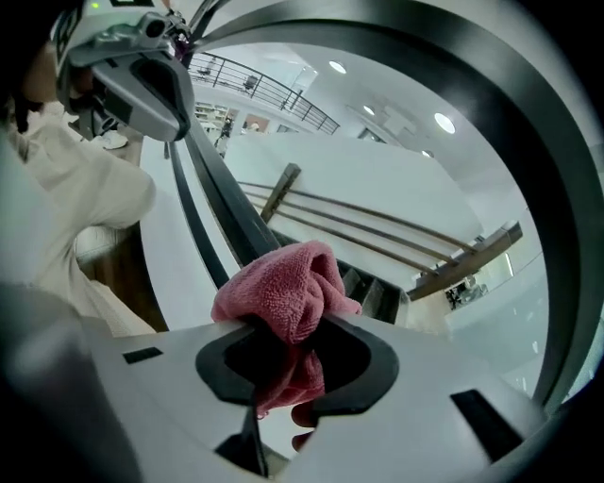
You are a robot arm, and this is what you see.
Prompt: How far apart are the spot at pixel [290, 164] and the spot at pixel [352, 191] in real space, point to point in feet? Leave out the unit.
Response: 3.0

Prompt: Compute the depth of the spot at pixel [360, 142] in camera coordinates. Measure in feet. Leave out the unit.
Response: 4.3

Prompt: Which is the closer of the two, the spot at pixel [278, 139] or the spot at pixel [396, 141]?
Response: spot at pixel [278, 139]

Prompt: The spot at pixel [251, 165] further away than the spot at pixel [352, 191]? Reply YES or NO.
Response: YES

